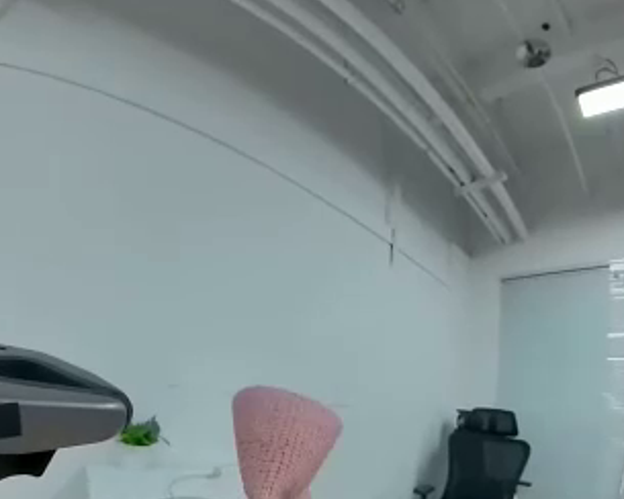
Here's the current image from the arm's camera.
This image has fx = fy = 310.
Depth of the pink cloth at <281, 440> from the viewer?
0.10 meters
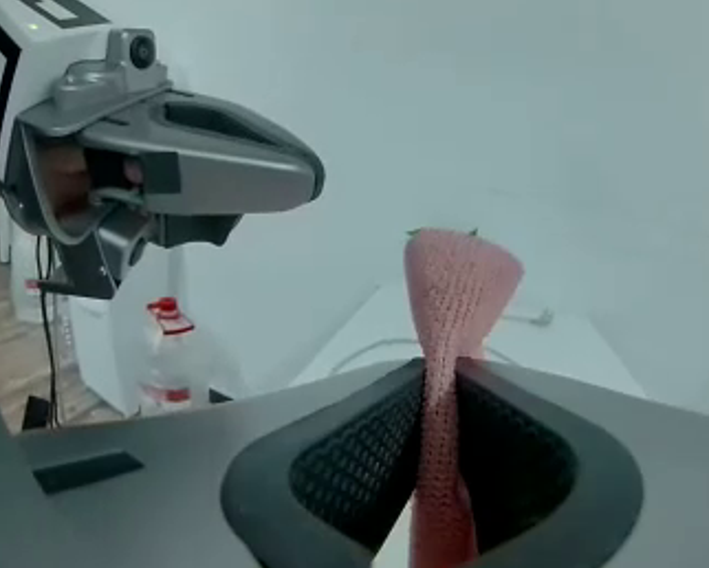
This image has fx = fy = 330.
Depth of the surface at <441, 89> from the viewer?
0.79 meters
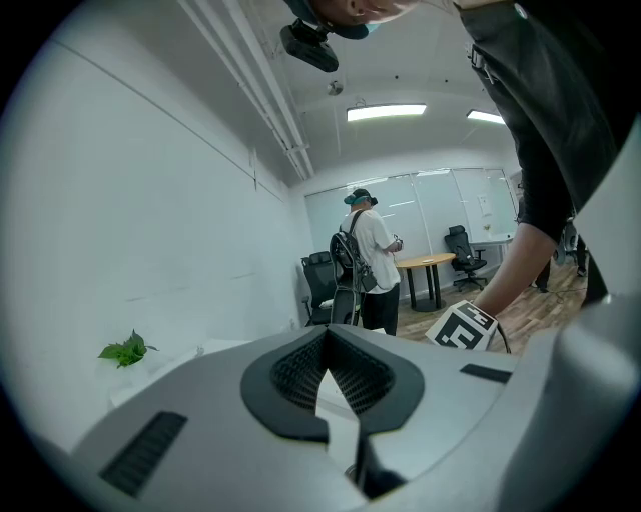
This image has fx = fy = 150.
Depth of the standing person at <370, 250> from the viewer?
1.14 meters
